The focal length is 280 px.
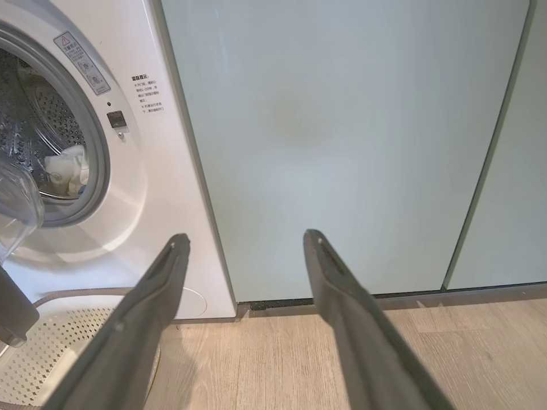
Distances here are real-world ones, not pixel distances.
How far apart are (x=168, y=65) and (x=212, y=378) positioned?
556mm

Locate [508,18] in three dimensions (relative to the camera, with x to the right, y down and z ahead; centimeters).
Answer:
(27.3, -21.6, 32.9)

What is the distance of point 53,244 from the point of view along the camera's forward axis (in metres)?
0.51

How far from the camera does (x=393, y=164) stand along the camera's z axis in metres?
0.42

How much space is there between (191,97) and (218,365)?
0.51 meters

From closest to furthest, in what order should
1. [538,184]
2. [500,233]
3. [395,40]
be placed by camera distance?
1. [395,40]
2. [538,184]
3. [500,233]

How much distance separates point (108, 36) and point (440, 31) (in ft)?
1.29

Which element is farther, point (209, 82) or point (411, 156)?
point (411, 156)

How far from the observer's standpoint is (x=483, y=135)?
40.8cm

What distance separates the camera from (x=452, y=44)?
1.124 feet

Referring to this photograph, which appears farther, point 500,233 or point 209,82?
point 500,233

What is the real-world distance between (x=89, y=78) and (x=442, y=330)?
0.78 m

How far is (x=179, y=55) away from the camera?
1.073 ft

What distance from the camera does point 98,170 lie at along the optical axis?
0.43m

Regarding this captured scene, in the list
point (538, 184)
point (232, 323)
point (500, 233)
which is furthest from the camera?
point (232, 323)

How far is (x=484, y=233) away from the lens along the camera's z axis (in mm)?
506

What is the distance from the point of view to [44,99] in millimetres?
605

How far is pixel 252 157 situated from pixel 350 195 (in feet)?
0.54

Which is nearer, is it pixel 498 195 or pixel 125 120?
pixel 125 120

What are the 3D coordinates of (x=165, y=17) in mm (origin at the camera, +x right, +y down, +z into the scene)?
(-124, -216, 304)

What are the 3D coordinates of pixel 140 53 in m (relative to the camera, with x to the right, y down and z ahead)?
(-0.162, -0.186, 0.321)

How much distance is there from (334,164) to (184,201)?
0.24 m

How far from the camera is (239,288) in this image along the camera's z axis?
0.56 meters
